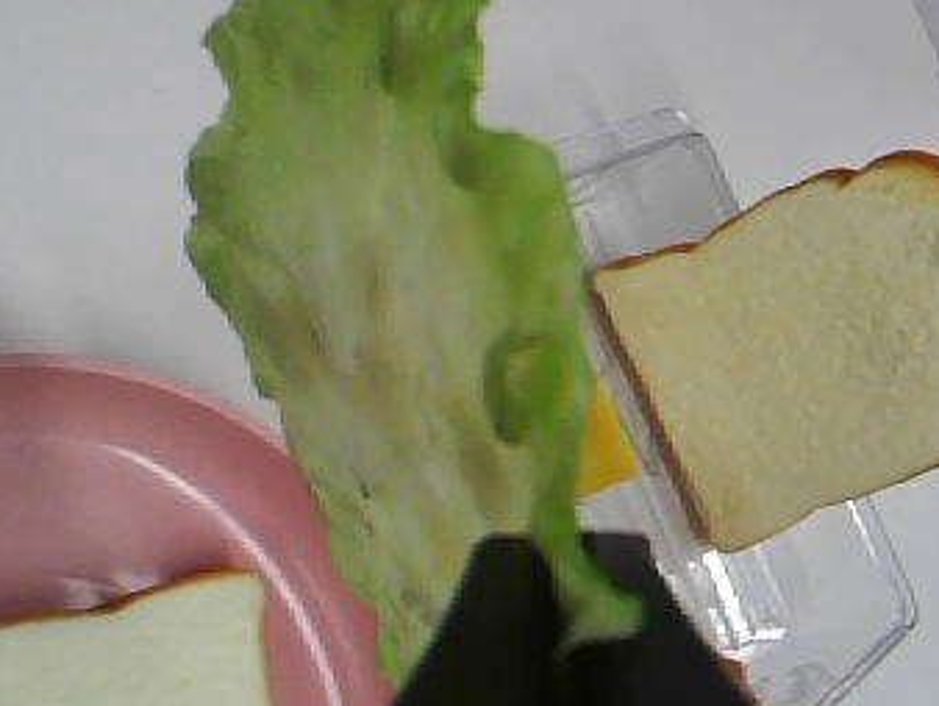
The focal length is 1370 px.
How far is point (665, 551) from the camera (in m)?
0.47
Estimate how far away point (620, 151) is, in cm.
47.5
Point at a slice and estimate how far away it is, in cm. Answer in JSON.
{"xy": [826, 348], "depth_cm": 44.8}
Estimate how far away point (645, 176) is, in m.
0.50
